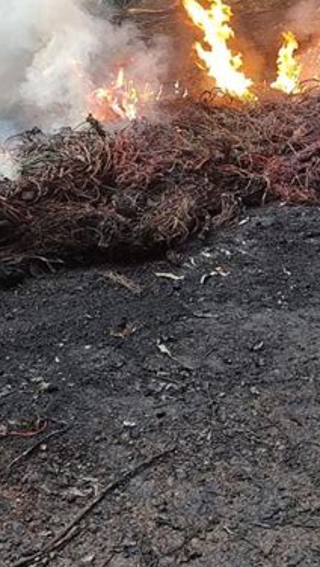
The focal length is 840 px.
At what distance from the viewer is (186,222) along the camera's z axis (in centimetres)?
584

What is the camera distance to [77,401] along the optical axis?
4.25 metres

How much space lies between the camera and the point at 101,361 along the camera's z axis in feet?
15.0

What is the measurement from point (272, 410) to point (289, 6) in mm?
9824

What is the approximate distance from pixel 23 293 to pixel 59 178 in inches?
45.4

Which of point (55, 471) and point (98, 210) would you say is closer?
point (55, 471)

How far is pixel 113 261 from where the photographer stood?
566 centimetres

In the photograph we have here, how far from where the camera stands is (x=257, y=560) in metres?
3.28

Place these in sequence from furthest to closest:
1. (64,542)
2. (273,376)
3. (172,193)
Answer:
(172,193) > (273,376) > (64,542)

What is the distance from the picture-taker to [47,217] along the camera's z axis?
572cm

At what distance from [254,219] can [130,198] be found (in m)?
0.93

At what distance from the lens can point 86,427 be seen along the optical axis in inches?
160

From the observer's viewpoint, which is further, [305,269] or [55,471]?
[305,269]

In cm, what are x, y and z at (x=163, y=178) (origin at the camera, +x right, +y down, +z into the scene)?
(3, -80, 636)

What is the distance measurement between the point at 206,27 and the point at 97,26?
131 cm

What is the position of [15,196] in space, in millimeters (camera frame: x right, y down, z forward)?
(-999, -606, 5857)

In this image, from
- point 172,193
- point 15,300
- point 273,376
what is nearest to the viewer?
point 273,376

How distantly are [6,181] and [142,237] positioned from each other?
1119 mm

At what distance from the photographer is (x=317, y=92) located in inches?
323

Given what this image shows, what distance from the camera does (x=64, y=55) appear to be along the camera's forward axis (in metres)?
8.54

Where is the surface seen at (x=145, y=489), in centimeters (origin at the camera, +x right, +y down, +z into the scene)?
(-6, 84, 367)

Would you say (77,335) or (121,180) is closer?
(77,335)

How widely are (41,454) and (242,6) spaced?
34.5 feet
